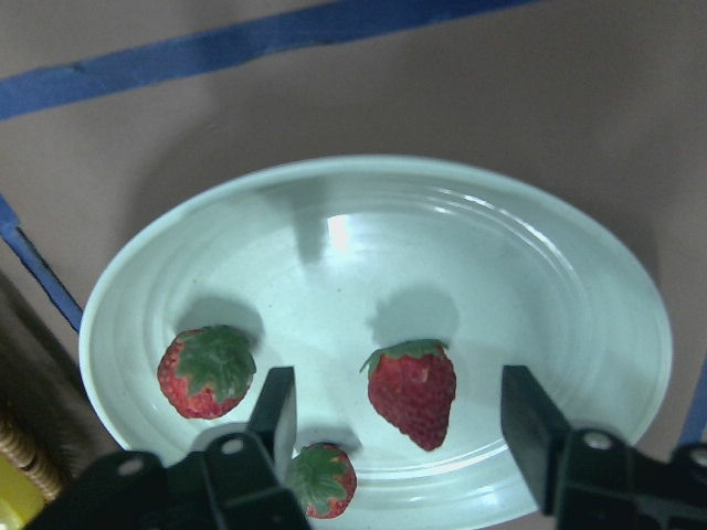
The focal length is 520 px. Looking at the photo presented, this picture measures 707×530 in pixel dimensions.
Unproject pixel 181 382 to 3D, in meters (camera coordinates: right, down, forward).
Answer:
(-0.058, 0.039, 0.167)

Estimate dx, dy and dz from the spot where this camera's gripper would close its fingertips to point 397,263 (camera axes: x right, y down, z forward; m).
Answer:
(0.000, -0.039, 0.005)

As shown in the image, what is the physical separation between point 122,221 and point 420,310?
0.102 metres

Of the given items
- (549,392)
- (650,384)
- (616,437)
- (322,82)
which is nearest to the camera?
(616,437)

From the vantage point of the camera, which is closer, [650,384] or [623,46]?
[623,46]

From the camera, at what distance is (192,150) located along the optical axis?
147 millimetres

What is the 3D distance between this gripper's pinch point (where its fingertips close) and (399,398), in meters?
0.025

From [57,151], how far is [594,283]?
0.163 meters

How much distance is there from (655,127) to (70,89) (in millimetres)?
158

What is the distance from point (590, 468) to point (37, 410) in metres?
0.230

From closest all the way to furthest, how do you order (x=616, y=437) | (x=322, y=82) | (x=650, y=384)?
(x=616, y=437)
(x=322, y=82)
(x=650, y=384)

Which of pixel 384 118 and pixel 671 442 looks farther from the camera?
pixel 671 442

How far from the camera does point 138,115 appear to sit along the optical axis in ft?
0.461

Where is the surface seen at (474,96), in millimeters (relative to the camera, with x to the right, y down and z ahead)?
(30, -44, 135)

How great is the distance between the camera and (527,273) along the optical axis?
163mm

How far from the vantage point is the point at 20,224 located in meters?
0.165

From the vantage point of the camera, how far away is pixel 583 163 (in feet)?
0.483

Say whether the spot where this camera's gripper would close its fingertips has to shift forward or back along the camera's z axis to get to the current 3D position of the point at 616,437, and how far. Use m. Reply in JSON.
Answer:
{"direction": "back", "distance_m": 0.051}

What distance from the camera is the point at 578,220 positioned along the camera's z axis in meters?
0.133

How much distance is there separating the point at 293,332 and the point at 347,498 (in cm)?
8.2

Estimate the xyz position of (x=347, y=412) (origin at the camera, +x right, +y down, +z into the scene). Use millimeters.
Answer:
(-6, 62, 215)

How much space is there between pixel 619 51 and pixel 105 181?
0.478ft

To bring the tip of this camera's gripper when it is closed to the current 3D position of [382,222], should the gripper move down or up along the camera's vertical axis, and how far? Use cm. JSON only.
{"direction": "up", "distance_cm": 5.1}

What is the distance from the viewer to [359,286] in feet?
0.561

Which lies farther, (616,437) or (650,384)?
(650,384)

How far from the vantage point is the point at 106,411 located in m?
0.184

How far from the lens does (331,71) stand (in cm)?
13.2
